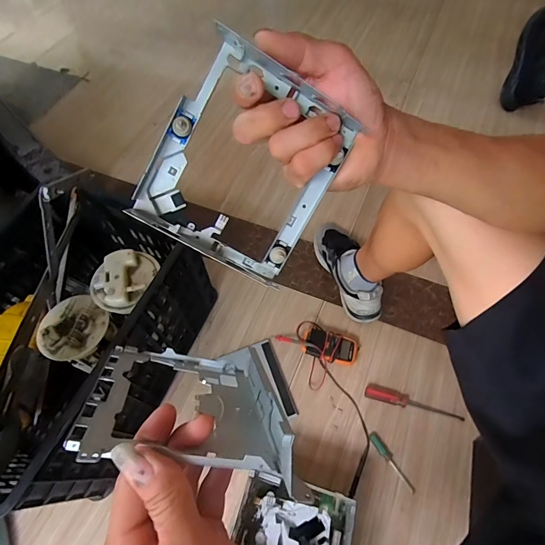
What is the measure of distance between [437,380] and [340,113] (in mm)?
666

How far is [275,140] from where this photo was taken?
25.1 centimetres

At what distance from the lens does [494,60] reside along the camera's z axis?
1.147m

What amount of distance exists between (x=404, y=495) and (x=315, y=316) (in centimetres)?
38.1

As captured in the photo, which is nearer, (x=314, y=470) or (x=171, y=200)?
(x=171, y=200)

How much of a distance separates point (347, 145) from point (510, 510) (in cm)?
44.3

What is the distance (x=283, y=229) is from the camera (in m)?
0.282

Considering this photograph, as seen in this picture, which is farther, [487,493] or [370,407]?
[370,407]

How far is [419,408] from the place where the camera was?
70.7 centimetres

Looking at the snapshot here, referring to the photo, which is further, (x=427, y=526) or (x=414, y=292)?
(x=414, y=292)

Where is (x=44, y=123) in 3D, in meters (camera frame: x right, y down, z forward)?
(-0.657, -0.431, 1.007)

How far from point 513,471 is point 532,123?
1.146 metres

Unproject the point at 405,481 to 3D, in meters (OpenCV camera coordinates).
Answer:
(0.246, 0.387, 0.643)

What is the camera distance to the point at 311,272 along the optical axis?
2.843ft

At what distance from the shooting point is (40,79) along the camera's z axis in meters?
1.263

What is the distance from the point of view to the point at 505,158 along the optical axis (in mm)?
303

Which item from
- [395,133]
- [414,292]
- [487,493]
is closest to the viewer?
[395,133]

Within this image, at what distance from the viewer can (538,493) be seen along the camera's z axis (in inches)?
14.41

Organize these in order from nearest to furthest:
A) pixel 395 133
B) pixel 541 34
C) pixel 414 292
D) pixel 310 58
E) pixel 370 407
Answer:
pixel 310 58 → pixel 395 133 → pixel 370 407 → pixel 414 292 → pixel 541 34

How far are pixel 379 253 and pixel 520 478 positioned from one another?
334 mm

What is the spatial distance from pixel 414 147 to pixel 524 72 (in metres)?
1.189

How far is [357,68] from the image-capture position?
254mm

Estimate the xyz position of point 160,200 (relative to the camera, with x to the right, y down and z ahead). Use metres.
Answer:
(-0.085, -0.055, 0.267)
